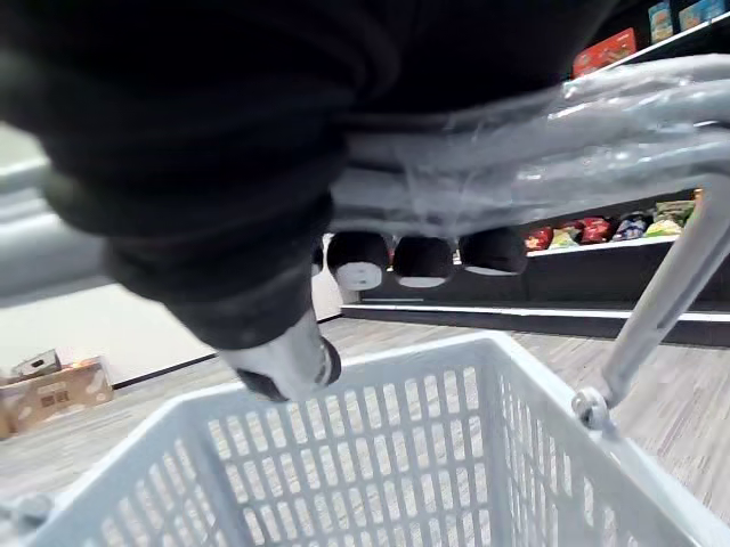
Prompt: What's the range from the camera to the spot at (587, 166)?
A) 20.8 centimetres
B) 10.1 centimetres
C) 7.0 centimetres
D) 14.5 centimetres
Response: C) 7.0 centimetres

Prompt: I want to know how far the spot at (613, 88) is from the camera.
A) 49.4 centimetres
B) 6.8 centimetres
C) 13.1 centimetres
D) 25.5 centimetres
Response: B) 6.8 centimetres

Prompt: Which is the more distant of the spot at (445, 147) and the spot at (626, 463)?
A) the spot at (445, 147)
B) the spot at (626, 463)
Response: B) the spot at (626, 463)

